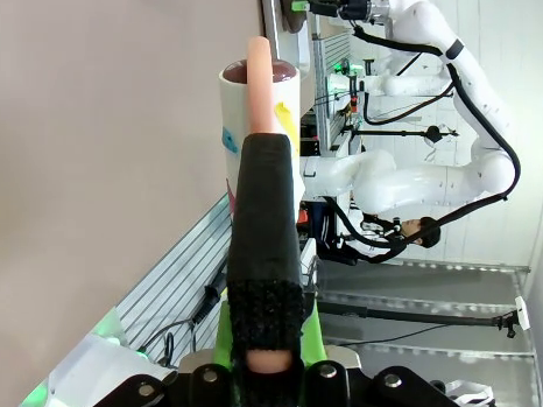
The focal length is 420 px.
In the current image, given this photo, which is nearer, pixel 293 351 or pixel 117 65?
pixel 293 351

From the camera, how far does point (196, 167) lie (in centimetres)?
60.6

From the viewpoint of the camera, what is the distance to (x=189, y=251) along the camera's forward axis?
88.3 centimetres

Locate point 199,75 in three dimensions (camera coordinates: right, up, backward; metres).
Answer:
(-0.102, 0.186, -0.588)

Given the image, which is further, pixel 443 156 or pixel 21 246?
pixel 443 156

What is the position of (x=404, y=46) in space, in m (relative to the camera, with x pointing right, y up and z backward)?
(0.318, 0.364, -0.913)

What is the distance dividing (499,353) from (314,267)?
2661 mm

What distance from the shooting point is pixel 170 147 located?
0.534 m

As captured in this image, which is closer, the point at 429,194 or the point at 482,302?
the point at 429,194

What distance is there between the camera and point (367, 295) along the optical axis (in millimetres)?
4084

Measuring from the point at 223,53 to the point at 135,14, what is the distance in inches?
9.34

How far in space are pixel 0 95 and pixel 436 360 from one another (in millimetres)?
3666

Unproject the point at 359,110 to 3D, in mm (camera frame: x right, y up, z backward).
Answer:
(577, 599, -2665)

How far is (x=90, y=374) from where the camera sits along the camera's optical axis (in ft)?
1.751

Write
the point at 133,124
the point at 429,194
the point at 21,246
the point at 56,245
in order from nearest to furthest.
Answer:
the point at 21,246, the point at 56,245, the point at 133,124, the point at 429,194

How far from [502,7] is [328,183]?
10.401 ft

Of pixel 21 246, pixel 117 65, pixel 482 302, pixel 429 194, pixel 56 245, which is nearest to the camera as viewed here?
pixel 21 246

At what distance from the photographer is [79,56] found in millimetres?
362

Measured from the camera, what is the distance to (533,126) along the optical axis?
11.176 feet

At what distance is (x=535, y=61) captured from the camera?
315.8 centimetres

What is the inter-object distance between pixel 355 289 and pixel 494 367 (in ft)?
5.281

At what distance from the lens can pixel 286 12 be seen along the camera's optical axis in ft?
2.979

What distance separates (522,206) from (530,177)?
12.55 inches
